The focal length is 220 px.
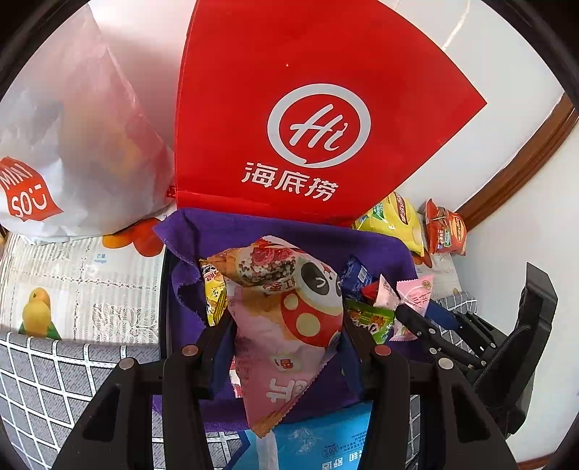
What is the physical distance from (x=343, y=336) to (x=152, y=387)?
0.085 meters

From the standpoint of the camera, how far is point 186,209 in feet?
0.690

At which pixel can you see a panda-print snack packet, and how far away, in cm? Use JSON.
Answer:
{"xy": [290, 325], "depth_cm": 9.3}

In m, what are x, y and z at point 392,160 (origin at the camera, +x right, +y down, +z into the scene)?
(0.102, -0.086, 0.181)

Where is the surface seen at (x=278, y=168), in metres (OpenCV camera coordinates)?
(-0.006, -0.075, 0.192)

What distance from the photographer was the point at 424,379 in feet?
0.203

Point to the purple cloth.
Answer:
(282, 231)

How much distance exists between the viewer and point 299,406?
172 millimetres

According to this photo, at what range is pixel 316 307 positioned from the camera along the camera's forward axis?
9.6 cm

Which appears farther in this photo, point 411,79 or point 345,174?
point 345,174

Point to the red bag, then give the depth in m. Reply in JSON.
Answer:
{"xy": [308, 90], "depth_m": 0.123}

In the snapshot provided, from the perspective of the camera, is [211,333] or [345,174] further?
[345,174]

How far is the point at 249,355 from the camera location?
0.309 ft

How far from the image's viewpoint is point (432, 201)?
0.454 m

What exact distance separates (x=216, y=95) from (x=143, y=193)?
0.433 ft

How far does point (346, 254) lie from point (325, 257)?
33 mm

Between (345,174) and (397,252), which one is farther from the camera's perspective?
(397,252)

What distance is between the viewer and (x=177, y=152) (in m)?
0.160

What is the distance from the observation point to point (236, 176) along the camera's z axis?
197 mm

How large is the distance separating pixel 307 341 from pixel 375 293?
20.4 cm
